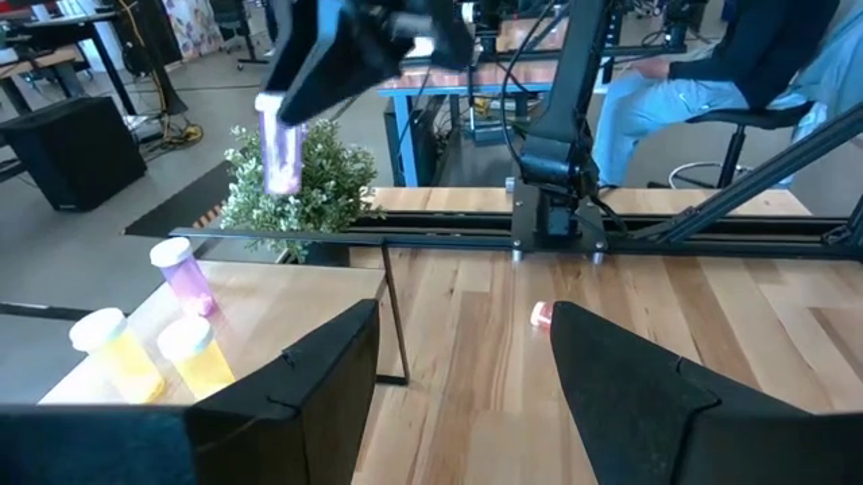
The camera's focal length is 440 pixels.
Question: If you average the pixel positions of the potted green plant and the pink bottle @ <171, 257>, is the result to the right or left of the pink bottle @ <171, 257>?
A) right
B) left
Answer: A) right

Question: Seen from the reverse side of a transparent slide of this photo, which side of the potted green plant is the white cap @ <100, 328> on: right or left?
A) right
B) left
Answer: A) right

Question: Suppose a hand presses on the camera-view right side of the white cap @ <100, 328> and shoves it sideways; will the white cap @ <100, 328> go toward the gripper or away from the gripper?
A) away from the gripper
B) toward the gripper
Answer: A) away from the gripper

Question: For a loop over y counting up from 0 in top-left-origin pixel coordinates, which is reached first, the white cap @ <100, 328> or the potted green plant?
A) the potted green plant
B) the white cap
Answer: A) the potted green plant

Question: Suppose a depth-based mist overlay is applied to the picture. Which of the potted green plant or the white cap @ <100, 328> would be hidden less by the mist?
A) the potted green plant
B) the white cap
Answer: B) the white cap

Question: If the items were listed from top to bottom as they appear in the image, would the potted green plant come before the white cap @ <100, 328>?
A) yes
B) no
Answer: A) yes

